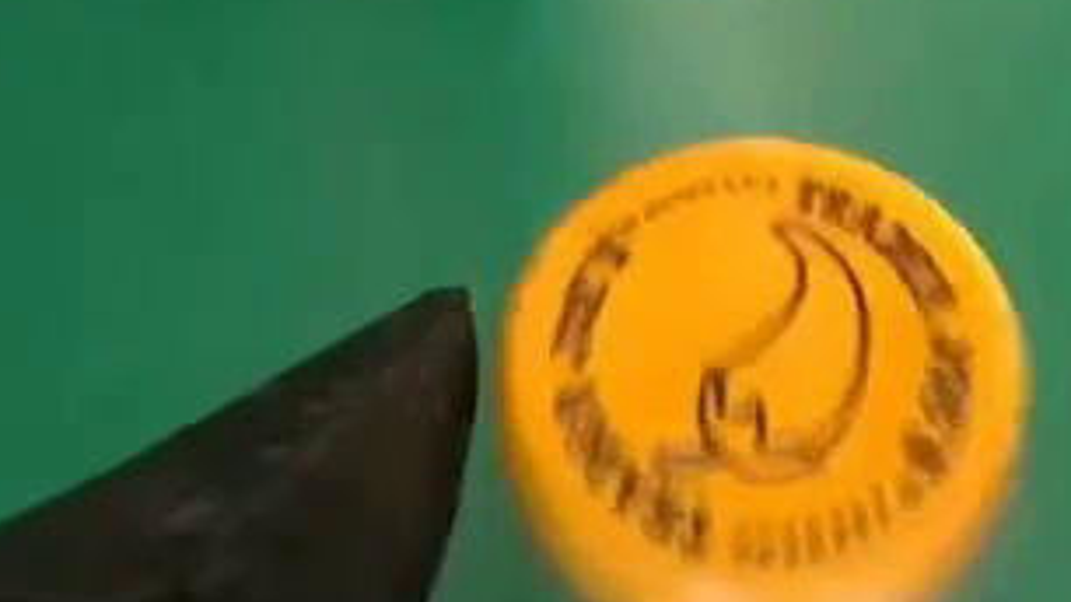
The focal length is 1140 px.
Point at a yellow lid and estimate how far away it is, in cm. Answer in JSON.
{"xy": [764, 400], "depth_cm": 10.3}
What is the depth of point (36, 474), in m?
0.201
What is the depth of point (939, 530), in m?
0.096
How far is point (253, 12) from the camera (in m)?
0.271
